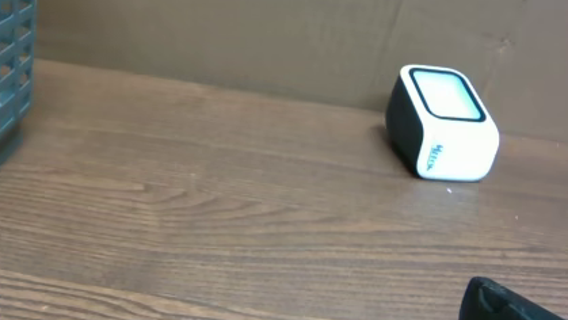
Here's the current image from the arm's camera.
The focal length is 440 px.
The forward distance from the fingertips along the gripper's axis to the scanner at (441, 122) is 14 inches.
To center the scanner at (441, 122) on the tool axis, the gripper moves 9 inches right and 4 inches down.
